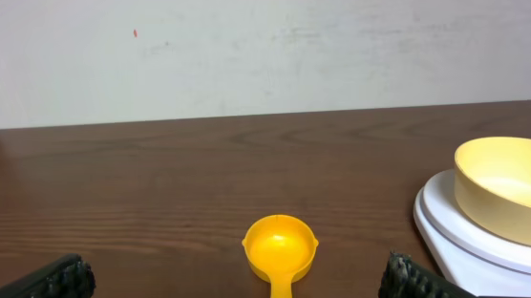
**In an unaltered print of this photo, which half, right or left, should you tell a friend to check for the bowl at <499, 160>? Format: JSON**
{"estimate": "right"}

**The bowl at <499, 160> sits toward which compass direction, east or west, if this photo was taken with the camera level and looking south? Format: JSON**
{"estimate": "west"}

